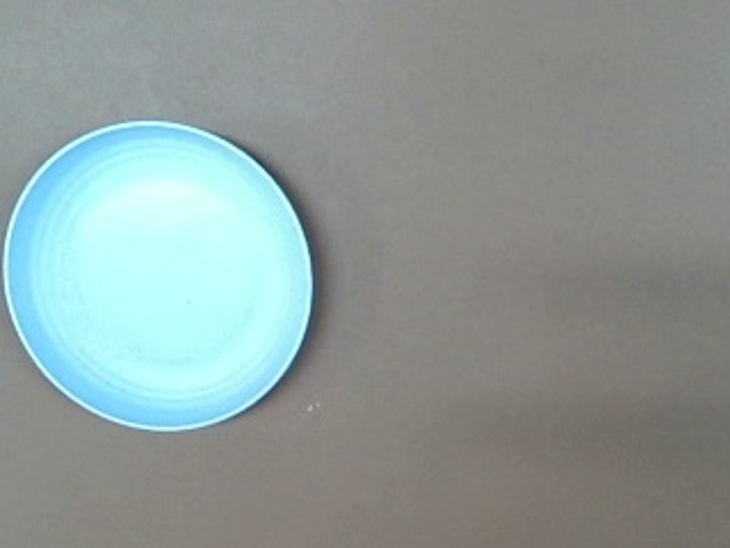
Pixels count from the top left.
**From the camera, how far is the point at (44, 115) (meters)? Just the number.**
0.594

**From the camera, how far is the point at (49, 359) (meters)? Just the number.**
0.596

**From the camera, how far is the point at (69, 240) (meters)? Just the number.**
0.595

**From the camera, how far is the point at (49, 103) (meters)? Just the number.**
0.593

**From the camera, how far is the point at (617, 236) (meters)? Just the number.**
0.582

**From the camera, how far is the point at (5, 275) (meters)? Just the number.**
0.583

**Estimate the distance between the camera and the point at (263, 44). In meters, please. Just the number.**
0.582

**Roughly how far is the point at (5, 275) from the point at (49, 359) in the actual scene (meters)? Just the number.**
0.061

